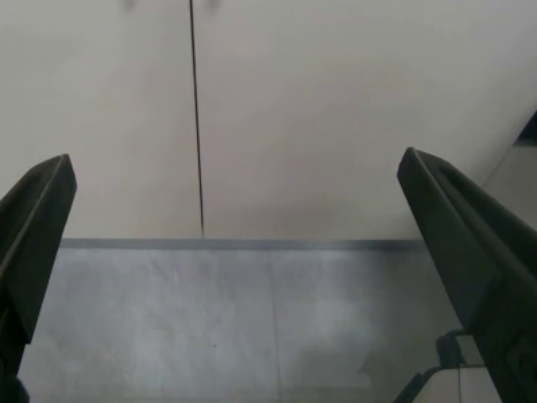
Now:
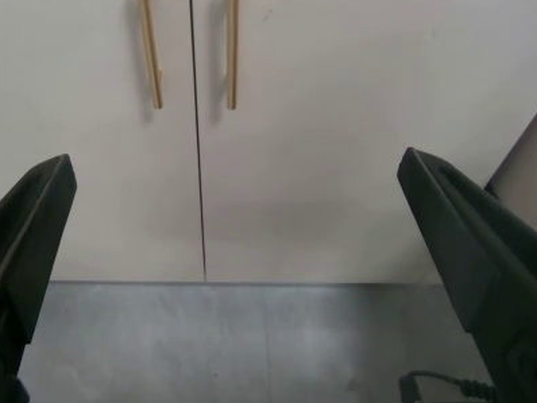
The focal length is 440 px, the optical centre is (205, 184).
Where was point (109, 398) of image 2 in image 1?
[93, 372]
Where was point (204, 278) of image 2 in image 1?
[202, 235]
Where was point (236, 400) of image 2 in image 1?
[239, 374]
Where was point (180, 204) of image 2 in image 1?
[170, 127]
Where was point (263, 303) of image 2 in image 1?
[269, 268]
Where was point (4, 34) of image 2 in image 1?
out of view
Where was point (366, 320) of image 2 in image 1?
[385, 284]
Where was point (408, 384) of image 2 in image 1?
[448, 346]
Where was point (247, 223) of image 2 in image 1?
[251, 155]
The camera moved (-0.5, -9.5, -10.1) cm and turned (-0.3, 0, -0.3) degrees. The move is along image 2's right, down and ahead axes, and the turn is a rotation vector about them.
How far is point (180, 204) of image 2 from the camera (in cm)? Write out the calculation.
Same point in image 1: (170, 127)
Lens distortion: small
With the camera's turn undone = (170, 127) rotated by (0.3, 0, 0.3) degrees = (170, 124)
Disparity in y = 124 − 204 = -80 px
Pixels from centre = 124 − 184 = -60 px
Depth = (focal length × move down − pixels from centre × move ahead) ÷ disparity = (440 × (-9.5) − (-60) × (-10.1)) ÷ (-80) = (-4180 − 606) ÷ (-80) = -4786 ÷ (-80) = 59.8 cm
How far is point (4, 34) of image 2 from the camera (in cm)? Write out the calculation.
Same point in image 1: out of view, so can't triangulate
Depth by eye ≈ 40.7 cm
